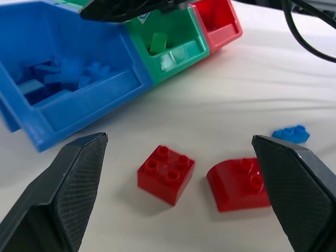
Question: From the camera, how far is the square red block located at <166, 174>?
Answer: 143 millimetres

Question: From the camera, how far is pixel <154, 170>?
Answer: 144 millimetres

Question: From the camera, how far is pixel <220, 59>?
Answer: 339 millimetres

Question: From the camera, how far is pixel <163, 175>?
Answer: 145 millimetres

Question: From the camera, how far is pixel <276, 207>?
Answer: 81 millimetres

Question: From the camera, how far is pixel <89, 83>?
Answer: 220 millimetres

